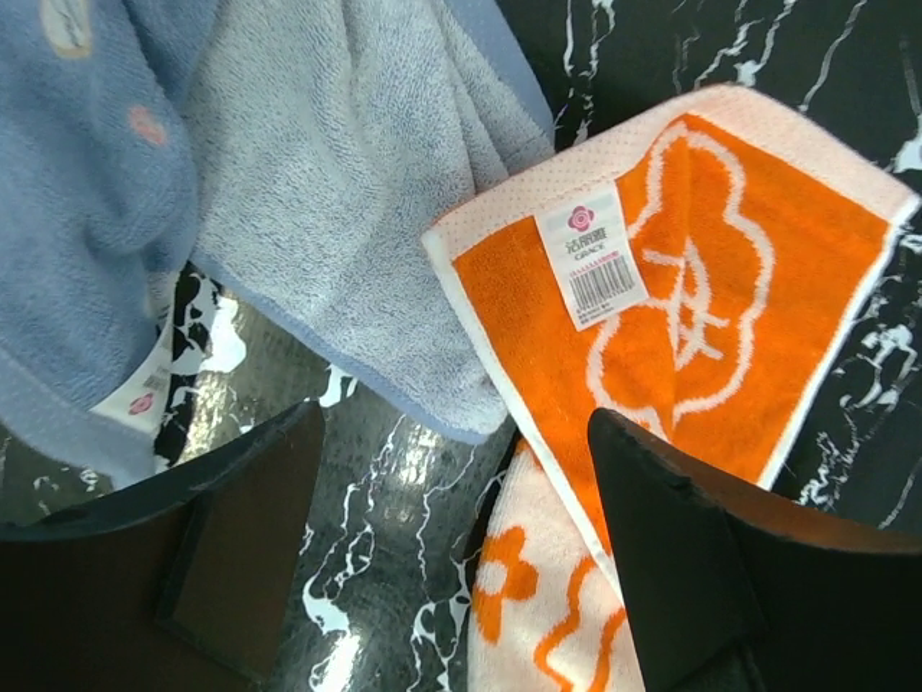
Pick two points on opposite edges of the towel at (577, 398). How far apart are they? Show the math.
Actual size ≈ 23.3 cm
Endpoints: (474, 597), (741, 87)
Size in pixels = √((741 - 474)² + (597 - 87)²) = 576 px
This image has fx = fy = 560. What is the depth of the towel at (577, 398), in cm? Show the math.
Distance from the camera = focal length · actual size / size in pixels = 560 · 23.3 / 576 = 22.7 cm
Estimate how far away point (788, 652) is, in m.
0.06
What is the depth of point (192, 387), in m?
0.22
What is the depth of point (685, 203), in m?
0.21
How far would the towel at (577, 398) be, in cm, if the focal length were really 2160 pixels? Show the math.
Distance from the camera = focal length · actual size / size in pixels = 2160 · 23.3 / 576 = 87.4 cm
